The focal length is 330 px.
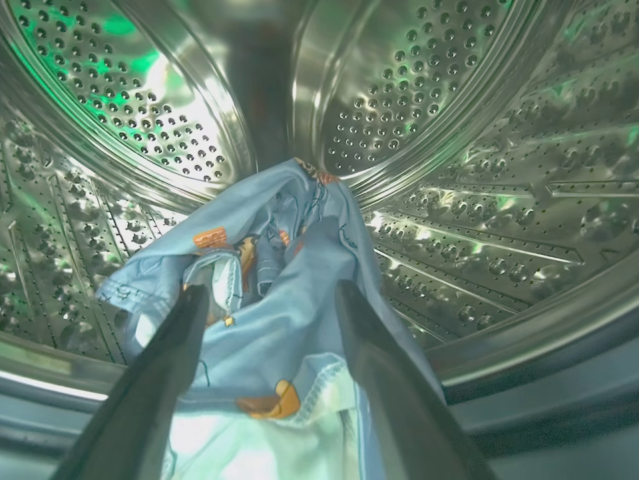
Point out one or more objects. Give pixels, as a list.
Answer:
- drum (54, 146)

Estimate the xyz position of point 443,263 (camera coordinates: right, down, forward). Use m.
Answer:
(0.100, 0.019, 0.280)

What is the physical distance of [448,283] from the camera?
0.27 metres

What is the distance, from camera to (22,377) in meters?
0.15

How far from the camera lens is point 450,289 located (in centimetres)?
26.5

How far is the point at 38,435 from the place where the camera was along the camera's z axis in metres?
0.14

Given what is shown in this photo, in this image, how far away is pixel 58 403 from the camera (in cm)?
15.3

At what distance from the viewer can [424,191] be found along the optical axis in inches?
12.63

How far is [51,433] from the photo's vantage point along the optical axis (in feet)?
0.47

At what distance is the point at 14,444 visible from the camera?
131 millimetres

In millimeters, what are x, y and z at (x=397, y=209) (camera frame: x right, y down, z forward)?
(76, -29, 335)
